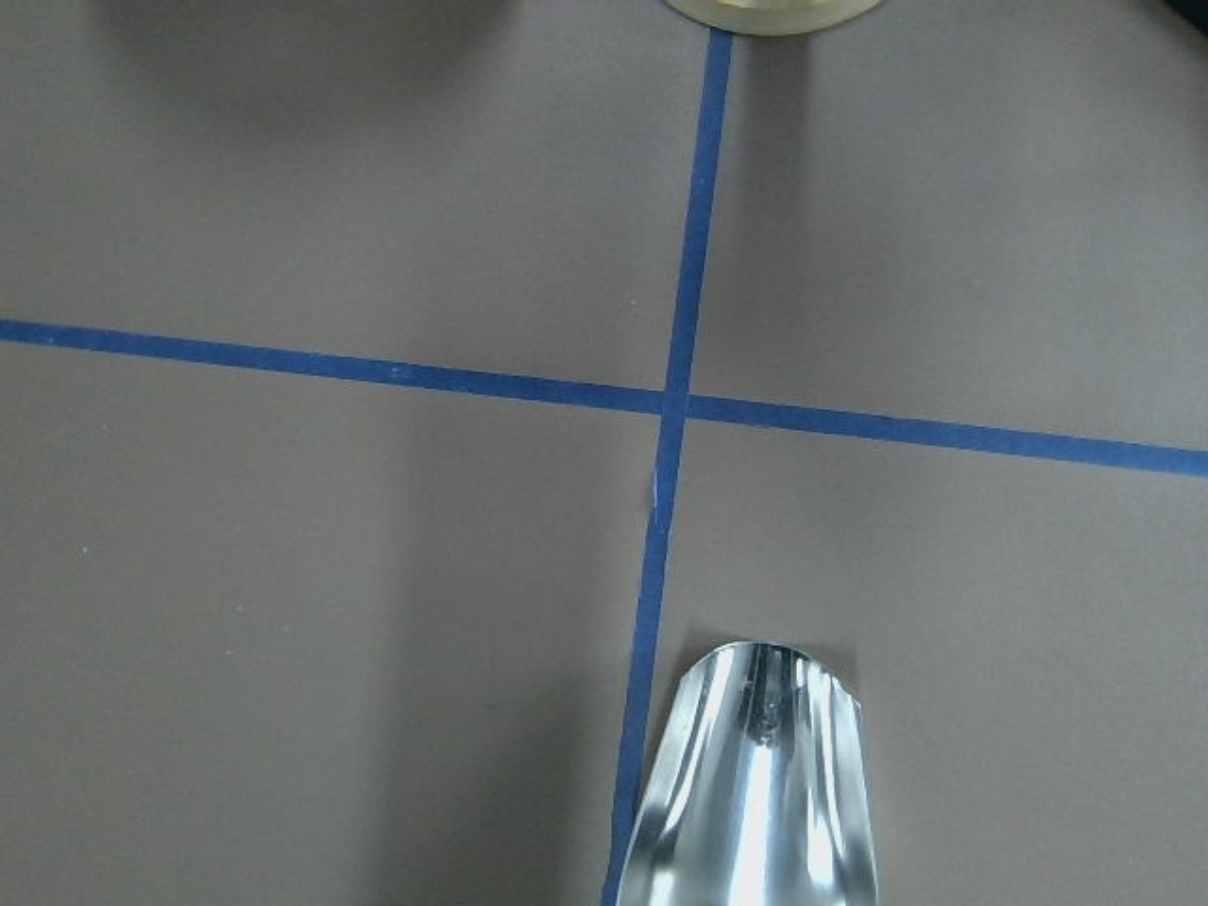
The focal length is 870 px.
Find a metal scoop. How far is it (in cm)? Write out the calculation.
Location: (752, 816)
Edge pixels: (652, 773), (863, 773)
Apparent span = 863 − 652 = 211 px
Actual span ≈ 8.4 cm
Distance from the camera = focal length × actual span ÷ apparent span = 870 × 8.4 ÷ 211 = 34.6 cm
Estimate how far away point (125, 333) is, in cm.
40.0
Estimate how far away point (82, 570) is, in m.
0.40
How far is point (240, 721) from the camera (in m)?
0.39
